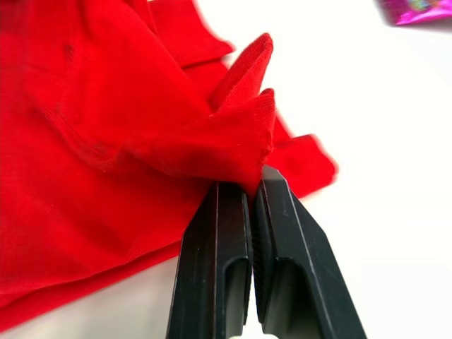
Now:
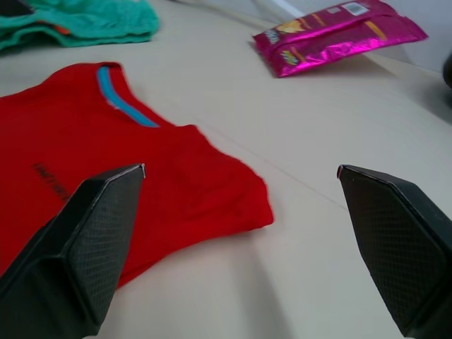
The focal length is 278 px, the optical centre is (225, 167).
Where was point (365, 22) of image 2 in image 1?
out of view
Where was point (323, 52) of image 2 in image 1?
out of view
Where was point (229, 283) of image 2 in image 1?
hidden
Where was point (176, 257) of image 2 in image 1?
hidden
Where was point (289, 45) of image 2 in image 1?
out of view
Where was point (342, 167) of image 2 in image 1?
on the gripper
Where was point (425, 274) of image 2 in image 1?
on the gripper
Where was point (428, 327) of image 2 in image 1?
on the gripper
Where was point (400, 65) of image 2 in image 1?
out of view
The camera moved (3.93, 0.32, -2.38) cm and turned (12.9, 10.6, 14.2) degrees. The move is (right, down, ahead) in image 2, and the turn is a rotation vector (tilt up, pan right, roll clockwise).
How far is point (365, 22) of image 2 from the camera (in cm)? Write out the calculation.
In image 1: out of view, so can't triangulate
Depth by eye ≈ 38.7 cm
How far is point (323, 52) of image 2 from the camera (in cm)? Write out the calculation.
In image 1: out of view, so can't triangulate
Depth by eye ≈ 37.8 cm
